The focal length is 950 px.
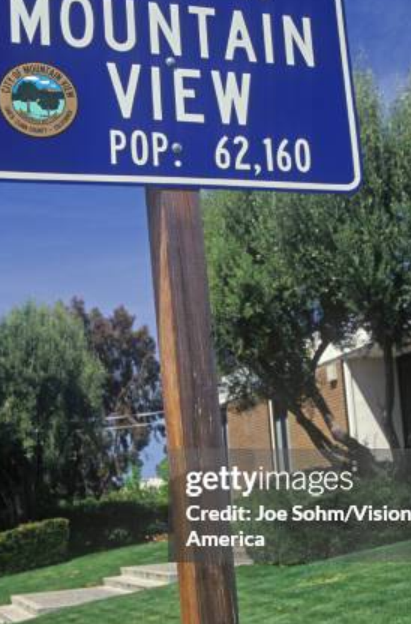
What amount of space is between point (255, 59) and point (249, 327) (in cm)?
1115

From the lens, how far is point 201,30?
2782 mm

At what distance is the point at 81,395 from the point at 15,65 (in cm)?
2145

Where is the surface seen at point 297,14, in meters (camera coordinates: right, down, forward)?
(0.28, -0.91, 2.94)

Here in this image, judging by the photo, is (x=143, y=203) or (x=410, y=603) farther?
(x=410, y=603)

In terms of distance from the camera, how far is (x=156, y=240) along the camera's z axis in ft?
9.15

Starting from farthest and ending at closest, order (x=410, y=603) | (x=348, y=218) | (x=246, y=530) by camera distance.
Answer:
(x=348, y=218), (x=410, y=603), (x=246, y=530)

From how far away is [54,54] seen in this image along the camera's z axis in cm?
264

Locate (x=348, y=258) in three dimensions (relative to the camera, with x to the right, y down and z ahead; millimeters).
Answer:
(1859, -691, 12330)

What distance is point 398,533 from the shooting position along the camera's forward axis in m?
5.54

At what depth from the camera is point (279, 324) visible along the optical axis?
13.8 meters

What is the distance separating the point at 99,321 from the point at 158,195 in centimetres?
3245

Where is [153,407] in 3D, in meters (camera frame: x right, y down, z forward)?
(-1.47, 2.71, 27.10)

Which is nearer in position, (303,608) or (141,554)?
(303,608)

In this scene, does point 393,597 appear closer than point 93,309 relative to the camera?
Yes

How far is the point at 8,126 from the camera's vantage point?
2.57m

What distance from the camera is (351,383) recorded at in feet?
63.1

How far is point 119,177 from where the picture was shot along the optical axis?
8.65 feet

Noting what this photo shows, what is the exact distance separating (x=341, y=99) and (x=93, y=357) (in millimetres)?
22166

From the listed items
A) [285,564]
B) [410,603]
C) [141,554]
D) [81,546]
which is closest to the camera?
[410,603]

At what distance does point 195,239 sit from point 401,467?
672 cm

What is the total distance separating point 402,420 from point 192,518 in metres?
16.2

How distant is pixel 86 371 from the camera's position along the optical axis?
23.7 meters
